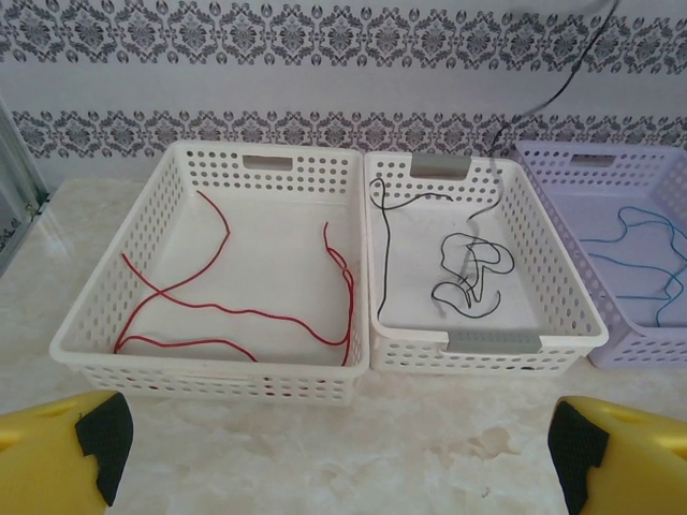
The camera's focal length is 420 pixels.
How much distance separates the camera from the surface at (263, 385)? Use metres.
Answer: about 0.359 m
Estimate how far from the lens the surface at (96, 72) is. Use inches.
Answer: about 20.7 in
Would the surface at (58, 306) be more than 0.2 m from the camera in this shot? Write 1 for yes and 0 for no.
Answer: 1
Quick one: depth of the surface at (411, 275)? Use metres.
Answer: about 0.513 m
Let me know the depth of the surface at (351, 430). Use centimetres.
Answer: about 37.8 cm
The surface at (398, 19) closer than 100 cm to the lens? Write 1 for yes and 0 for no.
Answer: 1
